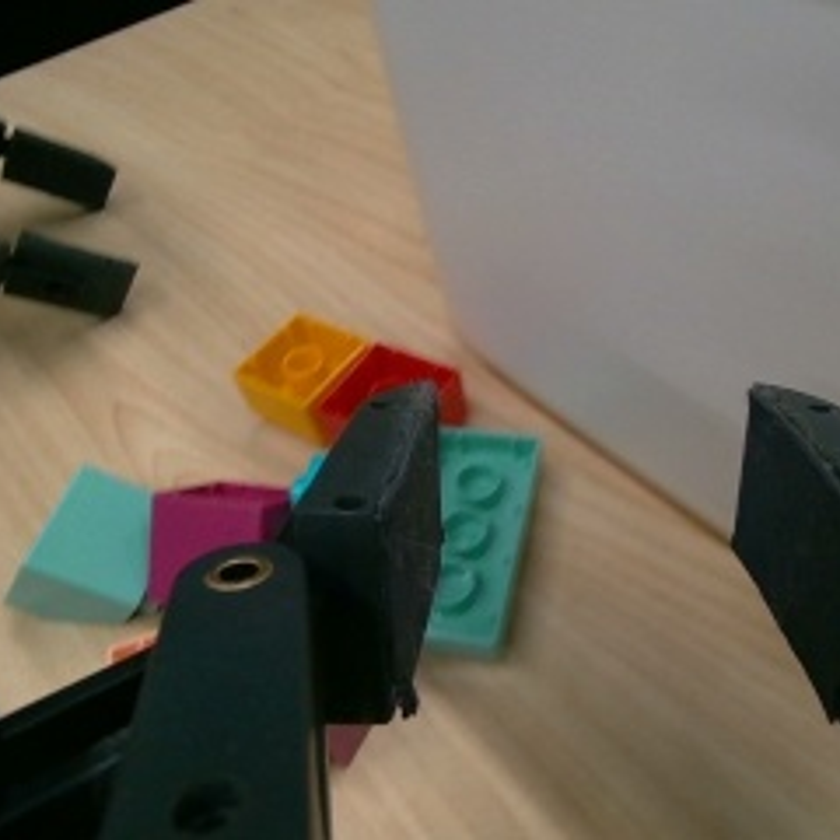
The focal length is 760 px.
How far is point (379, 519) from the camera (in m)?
0.073
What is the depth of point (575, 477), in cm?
22.5
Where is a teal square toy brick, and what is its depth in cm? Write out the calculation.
Location: (82, 575)
Edge pixels: (66, 616), (121, 479)
Size in the image = sqrt((121 - 66)^2 + (616 - 479)^2) = 148 px
Actual size ≈ 3.8 cm
Depth = focal length * actual size / size in the image = 760 * 3.8 / 148 = 19.5 cm
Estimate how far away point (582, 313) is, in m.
0.182
